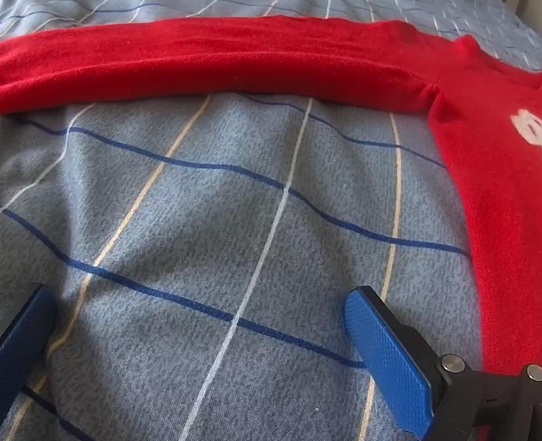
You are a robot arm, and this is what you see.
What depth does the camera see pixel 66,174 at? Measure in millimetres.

114 millimetres

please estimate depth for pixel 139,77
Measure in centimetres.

14 centimetres

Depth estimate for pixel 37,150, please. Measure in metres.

0.12 metres

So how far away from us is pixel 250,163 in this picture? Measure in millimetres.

131 millimetres

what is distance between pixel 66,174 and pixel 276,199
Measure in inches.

3 inches

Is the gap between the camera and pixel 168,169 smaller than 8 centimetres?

nope

